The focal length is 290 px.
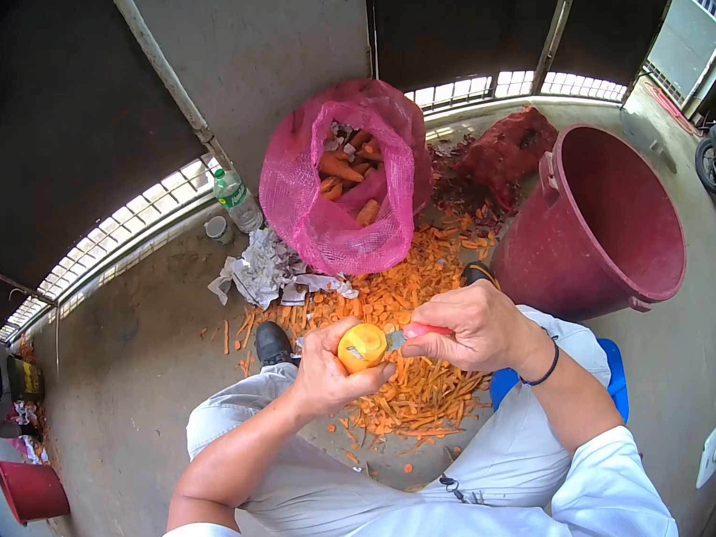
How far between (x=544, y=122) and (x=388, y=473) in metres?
1.509

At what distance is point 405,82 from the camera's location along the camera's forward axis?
2.985 ft

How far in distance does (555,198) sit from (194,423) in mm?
734

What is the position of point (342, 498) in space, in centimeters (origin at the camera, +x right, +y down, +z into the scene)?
(-2.7, 35.3, 34.4)

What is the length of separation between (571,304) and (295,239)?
0.639m

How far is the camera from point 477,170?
96.2 cm

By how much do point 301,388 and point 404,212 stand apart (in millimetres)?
453

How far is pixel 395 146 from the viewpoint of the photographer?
0.598 m

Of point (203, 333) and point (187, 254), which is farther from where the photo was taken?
point (187, 254)

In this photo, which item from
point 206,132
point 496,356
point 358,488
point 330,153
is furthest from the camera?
point 206,132

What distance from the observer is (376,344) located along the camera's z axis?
0.826 ft

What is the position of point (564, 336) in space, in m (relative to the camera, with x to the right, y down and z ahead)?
(0.311, 0.100, 0.349)

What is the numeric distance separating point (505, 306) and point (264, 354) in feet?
2.411

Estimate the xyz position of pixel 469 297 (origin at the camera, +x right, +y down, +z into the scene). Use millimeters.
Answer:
(103, 27, 255)

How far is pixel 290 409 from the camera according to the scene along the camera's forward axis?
0.276m

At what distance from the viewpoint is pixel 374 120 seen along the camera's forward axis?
57.9cm

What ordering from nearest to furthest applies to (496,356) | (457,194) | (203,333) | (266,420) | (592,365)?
(496,356) → (266,420) → (592,365) → (203,333) → (457,194)

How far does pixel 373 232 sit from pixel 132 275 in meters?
1.129

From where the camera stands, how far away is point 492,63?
978mm

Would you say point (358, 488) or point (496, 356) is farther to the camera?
point (358, 488)

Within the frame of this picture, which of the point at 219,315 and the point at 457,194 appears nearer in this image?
the point at 219,315

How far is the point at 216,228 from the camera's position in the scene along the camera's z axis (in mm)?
951

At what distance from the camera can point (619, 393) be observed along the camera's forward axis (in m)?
0.435
